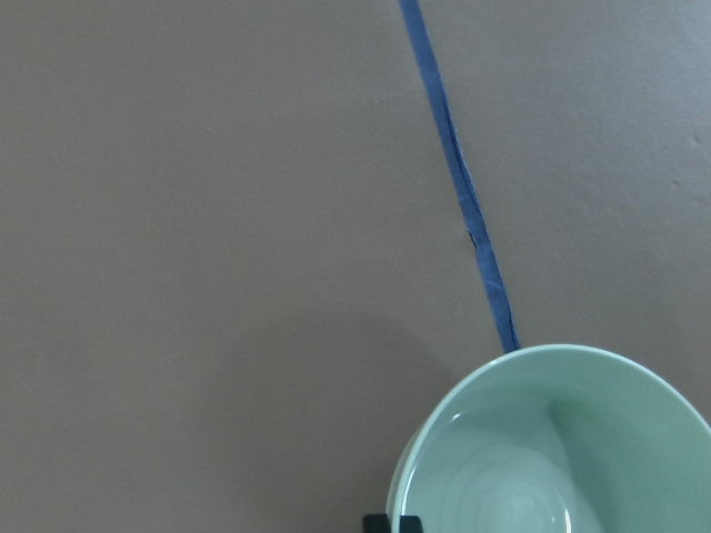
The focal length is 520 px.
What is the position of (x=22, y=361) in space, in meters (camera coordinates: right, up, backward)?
(-0.133, -0.037, -0.205)

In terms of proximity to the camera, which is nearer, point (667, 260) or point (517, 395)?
point (517, 395)

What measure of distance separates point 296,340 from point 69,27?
0.558 ft

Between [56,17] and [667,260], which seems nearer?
[56,17]

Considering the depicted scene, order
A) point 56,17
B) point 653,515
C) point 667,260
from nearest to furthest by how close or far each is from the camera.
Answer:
point 653,515 < point 56,17 < point 667,260

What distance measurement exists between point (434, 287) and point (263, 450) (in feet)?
0.346

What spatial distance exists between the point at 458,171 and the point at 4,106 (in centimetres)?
20.3

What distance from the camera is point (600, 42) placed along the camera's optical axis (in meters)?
0.282

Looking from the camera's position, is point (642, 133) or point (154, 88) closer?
point (154, 88)

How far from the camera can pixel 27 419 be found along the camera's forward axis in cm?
20.2

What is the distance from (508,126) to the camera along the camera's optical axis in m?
0.263

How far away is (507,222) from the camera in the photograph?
0.837 ft

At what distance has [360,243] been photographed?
0.785 ft

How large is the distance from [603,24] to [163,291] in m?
0.269

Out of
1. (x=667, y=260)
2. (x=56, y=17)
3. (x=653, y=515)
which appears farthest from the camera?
(x=667, y=260)

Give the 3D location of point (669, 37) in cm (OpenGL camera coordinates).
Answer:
(17.8, 13.2, -29.2)

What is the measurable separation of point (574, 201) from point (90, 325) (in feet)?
0.770

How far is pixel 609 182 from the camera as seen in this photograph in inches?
10.66

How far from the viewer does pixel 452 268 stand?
0.247m

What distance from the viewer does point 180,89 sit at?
23.2 cm

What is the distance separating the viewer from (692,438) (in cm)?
18.6

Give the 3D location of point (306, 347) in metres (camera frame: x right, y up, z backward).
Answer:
(-0.022, -0.034, -0.228)

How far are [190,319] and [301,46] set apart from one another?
0.453 ft
